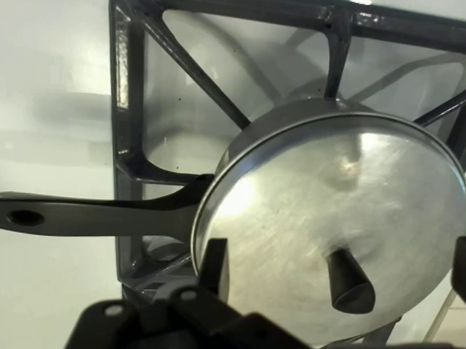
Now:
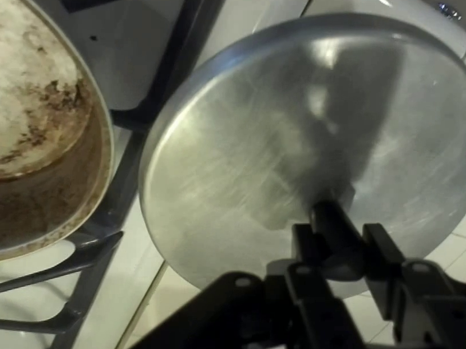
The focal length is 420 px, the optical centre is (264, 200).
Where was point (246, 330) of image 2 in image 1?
on the gripper
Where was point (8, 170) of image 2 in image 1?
hidden
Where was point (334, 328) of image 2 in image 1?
on the gripper
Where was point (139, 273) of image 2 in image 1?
[419, 324]
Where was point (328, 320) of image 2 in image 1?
on the gripper
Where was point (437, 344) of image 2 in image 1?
on the gripper
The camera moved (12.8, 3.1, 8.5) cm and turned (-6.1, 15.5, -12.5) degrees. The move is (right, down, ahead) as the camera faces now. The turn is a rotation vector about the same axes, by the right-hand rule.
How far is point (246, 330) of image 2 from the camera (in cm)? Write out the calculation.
Same point in image 1: it moves with the camera, so can't triangulate
Depth by eye ≈ 11.8 cm
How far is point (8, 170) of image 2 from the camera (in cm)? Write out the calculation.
Same point in image 1: hidden, so can't triangulate
Depth by eye ≈ 25.5 cm
